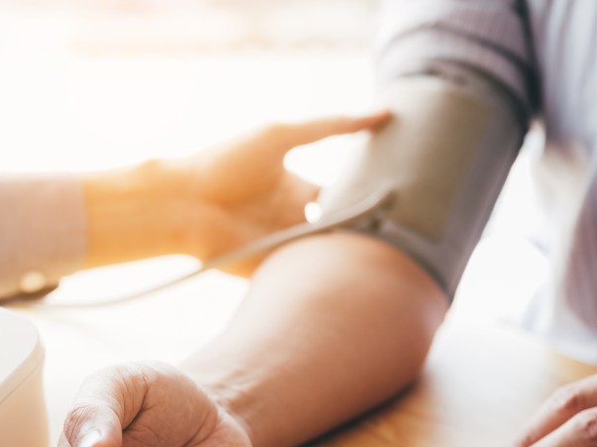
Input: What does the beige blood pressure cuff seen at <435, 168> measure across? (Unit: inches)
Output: 4.6 in
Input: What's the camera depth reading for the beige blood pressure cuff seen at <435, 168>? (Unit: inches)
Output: 32.2 in
